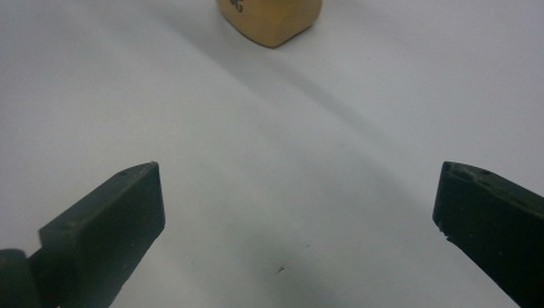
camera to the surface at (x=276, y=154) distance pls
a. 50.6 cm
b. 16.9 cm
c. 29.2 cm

b

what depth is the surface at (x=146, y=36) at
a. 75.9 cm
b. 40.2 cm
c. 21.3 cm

c

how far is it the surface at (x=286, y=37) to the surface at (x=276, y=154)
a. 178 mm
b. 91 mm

b

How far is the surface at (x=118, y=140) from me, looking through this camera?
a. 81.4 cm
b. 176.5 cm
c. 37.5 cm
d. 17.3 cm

d

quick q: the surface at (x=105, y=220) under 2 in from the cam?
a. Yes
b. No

b

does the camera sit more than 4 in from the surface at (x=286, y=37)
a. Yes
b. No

a

